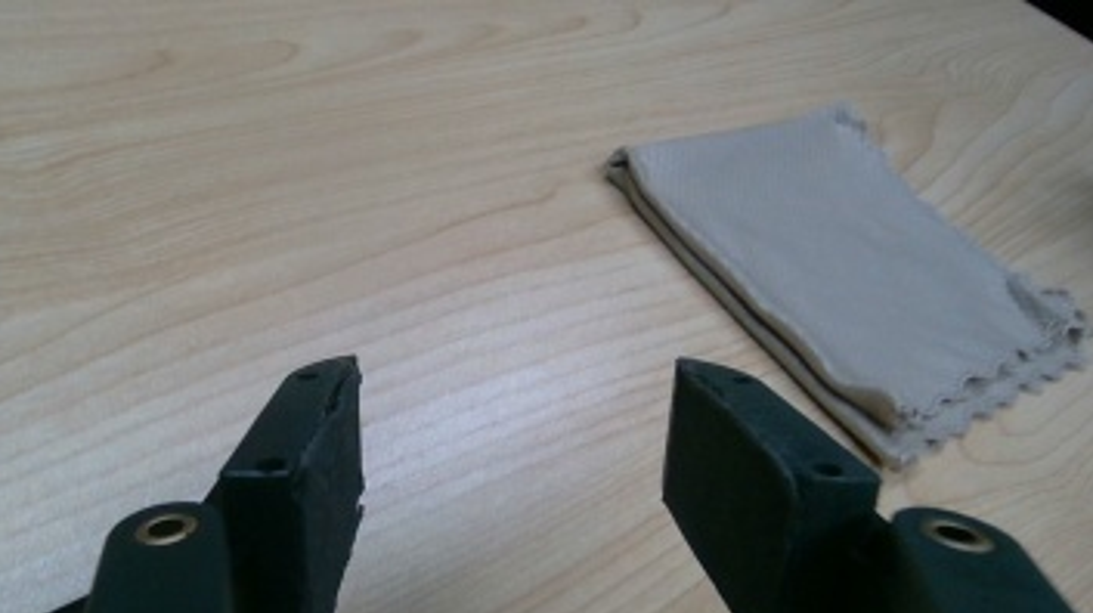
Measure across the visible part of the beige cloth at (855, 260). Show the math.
Physical size ≈ 12.6 cm
Opposite edges: (728, 134), (998, 403)
Size in the image = √((998 - 728)² + (403 - 134)²) = 381 px
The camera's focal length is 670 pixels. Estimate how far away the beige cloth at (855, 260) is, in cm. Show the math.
Depth = focal length · physical size / size in the image = 670 · 12.6 / 381 = 22.2 cm
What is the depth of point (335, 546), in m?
0.085
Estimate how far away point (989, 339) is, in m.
0.218
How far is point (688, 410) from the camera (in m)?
0.093
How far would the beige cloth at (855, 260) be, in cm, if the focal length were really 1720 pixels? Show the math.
Depth = focal length · physical size / size in the image = 1720 · 12.6 / 381 = 56.9 cm
